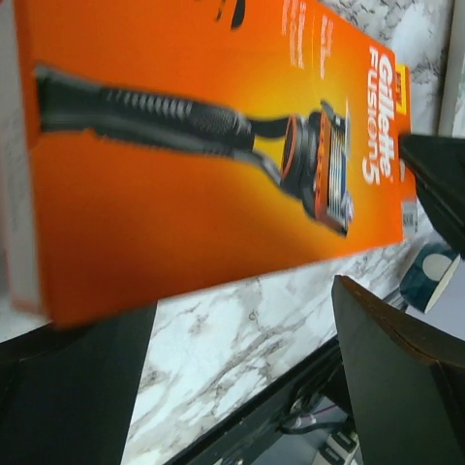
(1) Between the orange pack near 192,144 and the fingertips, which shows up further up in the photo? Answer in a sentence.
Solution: In the photo, the orange pack near 192,144 appears further up.
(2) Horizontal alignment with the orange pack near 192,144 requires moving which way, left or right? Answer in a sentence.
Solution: Relative to the end effector, the orange pack near 192,144 falls on the left.
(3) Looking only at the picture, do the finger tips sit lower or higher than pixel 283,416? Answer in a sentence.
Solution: The finger tips are higher in the picture.
